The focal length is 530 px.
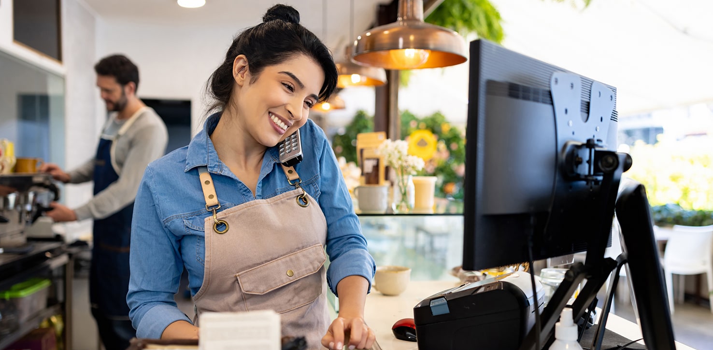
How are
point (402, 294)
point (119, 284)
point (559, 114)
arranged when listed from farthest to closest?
point (119, 284)
point (402, 294)
point (559, 114)

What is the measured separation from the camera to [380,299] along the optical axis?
1.62 m

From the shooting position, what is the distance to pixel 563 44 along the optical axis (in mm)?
5697

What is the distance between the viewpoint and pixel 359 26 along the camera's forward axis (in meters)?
5.74

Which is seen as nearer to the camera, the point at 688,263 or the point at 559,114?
the point at 559,114

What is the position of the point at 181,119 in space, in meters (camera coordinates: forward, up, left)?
(5.86, 0.61, 1.94)

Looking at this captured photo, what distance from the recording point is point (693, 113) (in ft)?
18.2

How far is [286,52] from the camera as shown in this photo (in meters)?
1.17

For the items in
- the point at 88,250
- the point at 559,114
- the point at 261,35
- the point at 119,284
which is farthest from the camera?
the point at 88,250

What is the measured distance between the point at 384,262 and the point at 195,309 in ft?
3.97

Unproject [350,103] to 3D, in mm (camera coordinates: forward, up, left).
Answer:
(12078, 1650, 138)

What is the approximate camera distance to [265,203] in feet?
3.84

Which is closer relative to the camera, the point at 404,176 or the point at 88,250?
the point at 404,176

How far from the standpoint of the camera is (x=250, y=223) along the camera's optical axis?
3.74 ft

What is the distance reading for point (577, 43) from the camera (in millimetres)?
5552

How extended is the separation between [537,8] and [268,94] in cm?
488

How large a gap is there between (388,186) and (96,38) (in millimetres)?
4326

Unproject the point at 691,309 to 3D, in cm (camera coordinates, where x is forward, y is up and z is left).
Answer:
(508, -130, -324)

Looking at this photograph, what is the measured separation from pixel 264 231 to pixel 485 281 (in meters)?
0.48

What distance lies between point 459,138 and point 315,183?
212 inches

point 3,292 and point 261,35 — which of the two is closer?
point 261,35

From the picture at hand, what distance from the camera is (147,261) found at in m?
1.11

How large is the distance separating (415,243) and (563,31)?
13.3ft
